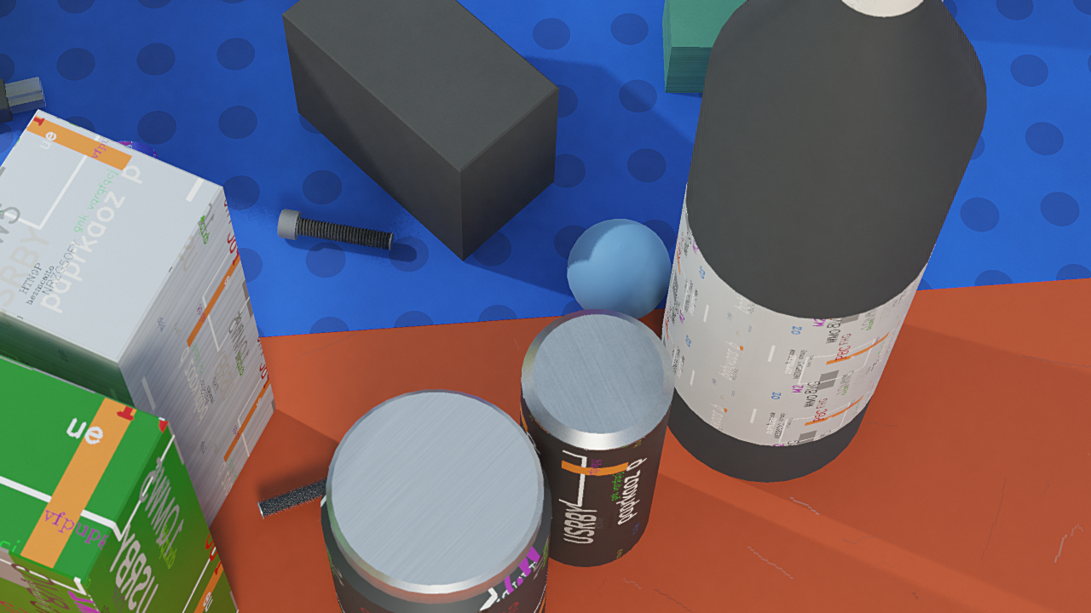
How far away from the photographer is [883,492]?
2.779ft

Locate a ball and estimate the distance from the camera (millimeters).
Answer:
(619,268), 842 millimeters

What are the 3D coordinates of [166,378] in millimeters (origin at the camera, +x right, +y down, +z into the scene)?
(-128, 24, 711)

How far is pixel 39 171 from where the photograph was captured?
687 mm

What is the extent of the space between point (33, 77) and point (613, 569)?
0.331m

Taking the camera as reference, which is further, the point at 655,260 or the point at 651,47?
the point at 651,47

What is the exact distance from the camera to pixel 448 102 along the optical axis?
830mm

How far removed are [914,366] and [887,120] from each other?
270 millimetres

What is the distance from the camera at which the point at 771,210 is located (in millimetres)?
652

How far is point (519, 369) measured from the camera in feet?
2.844

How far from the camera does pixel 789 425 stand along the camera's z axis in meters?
0.792

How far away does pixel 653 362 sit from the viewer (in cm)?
72.3

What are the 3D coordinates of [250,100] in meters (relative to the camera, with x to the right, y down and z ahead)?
(-0.129, -0.090, 0.919)

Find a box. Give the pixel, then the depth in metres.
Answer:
(427, 109), 0.828 metres

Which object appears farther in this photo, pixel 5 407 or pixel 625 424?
pixel 625 424

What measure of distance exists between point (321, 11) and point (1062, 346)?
1.104 feet

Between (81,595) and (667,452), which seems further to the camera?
(667,452)

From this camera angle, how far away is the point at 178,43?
931 mm

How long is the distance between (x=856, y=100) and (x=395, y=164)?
29.6cm
